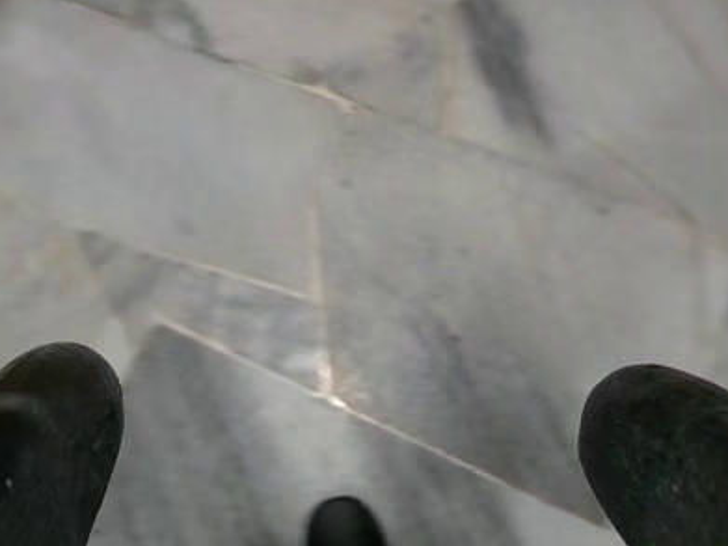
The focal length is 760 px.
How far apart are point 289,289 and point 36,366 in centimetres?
59.7

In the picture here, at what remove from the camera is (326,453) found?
648mm

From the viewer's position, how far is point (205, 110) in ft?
2.38

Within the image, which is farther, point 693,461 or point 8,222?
point 8,222

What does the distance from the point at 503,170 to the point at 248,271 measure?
25.4 cm

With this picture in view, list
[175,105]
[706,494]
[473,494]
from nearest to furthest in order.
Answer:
[706,494]
[473,494]
[175,105]

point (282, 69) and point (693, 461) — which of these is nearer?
point (693, 461)

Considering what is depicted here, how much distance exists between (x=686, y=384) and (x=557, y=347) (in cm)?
60.7

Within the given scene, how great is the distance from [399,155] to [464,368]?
0.21 meters

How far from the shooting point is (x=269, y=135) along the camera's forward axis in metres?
0.72

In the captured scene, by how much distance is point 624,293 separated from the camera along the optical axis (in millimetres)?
694

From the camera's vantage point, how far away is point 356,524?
622mm

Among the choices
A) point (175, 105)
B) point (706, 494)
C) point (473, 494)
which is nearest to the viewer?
point (706, 494)

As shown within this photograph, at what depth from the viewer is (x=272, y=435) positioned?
0.65 metres

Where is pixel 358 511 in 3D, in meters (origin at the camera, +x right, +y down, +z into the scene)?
(-0.005, 0.205, 0.631)

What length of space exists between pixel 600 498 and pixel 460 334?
58.3 centimetres

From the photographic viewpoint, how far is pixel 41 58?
2.431 ft

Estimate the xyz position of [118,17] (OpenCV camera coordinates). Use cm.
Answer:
(-24.7, -25.5, 75.4)

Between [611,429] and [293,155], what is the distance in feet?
2.10

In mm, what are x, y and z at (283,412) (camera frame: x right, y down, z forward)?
(-71, 125, 656)

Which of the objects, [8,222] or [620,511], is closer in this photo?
[620,511]

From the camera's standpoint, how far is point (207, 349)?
2.191 feet

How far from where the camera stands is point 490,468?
65.0cm
